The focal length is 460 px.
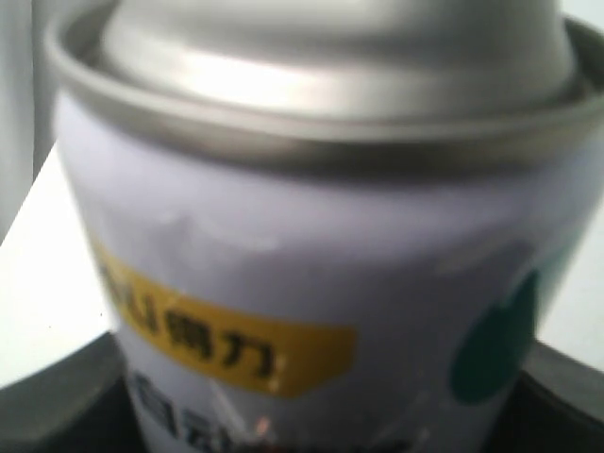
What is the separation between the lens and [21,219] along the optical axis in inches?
18.46

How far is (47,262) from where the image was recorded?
1.328 ft

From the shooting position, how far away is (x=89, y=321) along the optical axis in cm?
33.7

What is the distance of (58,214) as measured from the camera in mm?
416

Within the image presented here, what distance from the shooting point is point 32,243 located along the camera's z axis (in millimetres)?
436

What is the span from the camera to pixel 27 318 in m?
0.40

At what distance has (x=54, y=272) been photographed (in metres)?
0.39

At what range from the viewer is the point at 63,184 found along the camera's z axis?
1.394ft

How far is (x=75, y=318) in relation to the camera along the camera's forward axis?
1.145ft
